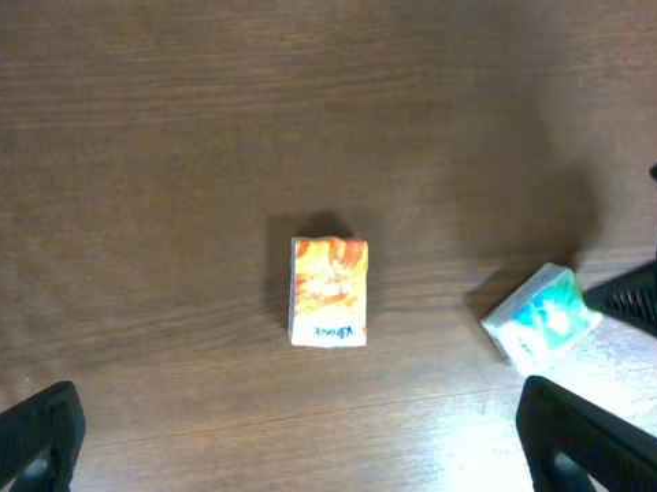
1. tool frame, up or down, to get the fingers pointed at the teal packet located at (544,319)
Down.
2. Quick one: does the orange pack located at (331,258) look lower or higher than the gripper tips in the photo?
Higher.
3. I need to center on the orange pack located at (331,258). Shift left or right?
Right.
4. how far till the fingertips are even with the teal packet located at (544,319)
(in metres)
0.203 metres.
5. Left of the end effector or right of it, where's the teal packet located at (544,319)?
Right.
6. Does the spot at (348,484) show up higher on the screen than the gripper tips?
No.
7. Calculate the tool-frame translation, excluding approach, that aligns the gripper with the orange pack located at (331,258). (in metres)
0.019 metres right; 0.070 metres down.
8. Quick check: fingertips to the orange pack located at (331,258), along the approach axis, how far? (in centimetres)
20.1 centimetres.
